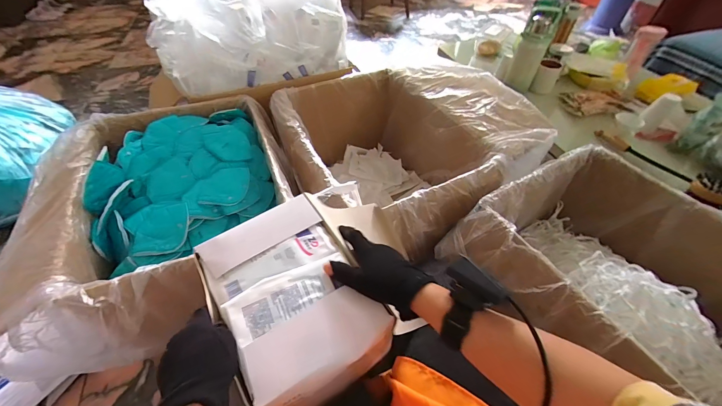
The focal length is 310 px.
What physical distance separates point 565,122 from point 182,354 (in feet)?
4.280

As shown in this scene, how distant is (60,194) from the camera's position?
2.140ft

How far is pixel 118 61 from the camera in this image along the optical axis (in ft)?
6.901

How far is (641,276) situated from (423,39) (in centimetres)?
209.7

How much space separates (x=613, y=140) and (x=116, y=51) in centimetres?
292.2

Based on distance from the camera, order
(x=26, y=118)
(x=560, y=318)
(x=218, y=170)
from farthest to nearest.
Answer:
(x=26, y=118)
(x=218, y=170)
(x=560, y=318)

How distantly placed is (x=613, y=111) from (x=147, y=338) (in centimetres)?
138.4

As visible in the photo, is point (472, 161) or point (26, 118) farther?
point (26, 118)

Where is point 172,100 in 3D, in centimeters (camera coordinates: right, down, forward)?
(-59.0, -32.0, 97.2)

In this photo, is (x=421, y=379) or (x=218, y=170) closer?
(x=421, y=379)

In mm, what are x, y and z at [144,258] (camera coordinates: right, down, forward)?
(-452, 116, 651)

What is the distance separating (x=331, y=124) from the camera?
1.082m

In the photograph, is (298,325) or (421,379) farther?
(421,379)

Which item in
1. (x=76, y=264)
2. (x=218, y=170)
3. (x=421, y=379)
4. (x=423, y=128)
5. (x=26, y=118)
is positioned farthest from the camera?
(x=26, y=118)

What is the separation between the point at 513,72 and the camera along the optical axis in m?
1.121

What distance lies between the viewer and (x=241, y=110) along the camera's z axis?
0.892 m

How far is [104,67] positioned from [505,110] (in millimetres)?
2501

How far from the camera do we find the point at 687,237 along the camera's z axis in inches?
27.69

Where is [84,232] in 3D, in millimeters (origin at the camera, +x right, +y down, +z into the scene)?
(-566, 60, 636)

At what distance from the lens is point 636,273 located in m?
0.594

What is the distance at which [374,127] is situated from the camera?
1.167m

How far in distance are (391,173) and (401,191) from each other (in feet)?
0.261

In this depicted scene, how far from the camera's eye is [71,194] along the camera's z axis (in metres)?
0.649
